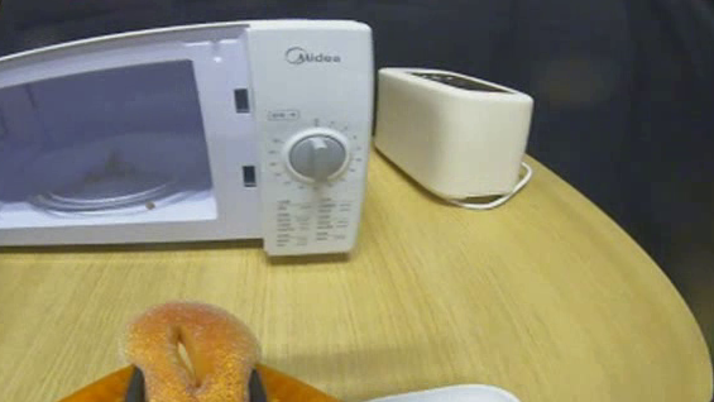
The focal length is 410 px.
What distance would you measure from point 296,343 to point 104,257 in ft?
0.696

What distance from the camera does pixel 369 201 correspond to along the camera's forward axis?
47.6 centimetres

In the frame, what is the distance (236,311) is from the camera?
0.291 meters

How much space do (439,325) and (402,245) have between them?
0.113 m

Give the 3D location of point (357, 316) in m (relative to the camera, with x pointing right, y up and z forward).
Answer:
(0.004, -0.098, 0.305)

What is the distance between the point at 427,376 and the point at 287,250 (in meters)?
0.161

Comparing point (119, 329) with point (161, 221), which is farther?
point (161, 221)

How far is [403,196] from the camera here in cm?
49.5

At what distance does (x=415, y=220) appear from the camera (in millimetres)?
445

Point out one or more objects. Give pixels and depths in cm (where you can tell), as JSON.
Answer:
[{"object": "desk", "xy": [451, 301], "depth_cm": 33.1}, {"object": "white microwave", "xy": [186, 137]}, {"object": "doughnut", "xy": [190, 379], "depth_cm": 11.8}]

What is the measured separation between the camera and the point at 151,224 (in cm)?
32.7

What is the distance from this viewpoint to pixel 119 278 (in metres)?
0.307

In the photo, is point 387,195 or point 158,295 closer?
point 158,295

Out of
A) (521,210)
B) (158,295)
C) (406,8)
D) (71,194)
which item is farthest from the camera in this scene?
(406,8)

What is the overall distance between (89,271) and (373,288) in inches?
9.99

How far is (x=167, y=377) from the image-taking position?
0.114 m

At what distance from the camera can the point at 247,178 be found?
322mm

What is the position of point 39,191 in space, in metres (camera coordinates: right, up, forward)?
(-0.343, 0.018, 0.357)
